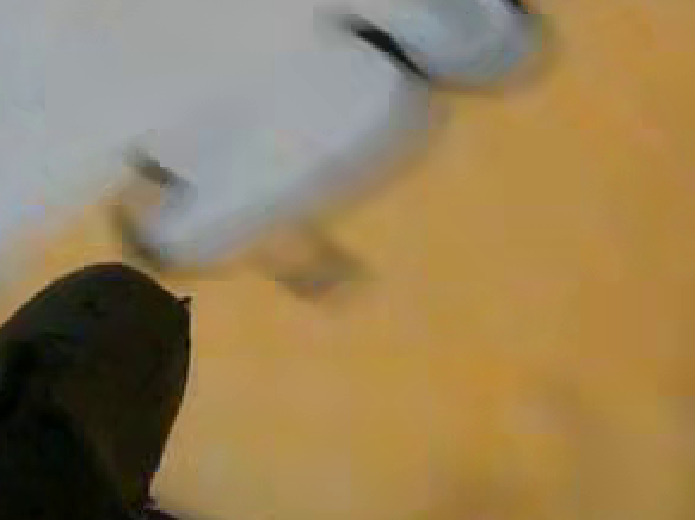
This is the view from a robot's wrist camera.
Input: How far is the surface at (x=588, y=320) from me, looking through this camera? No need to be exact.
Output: 21cm
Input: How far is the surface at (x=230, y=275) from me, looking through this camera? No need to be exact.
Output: 26cm
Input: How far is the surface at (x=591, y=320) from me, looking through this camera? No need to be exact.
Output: 21cm
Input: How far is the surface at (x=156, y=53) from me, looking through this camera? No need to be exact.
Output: 42cm
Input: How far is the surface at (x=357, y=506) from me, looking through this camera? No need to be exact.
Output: 20cm
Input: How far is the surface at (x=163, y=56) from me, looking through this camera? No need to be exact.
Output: 41cm
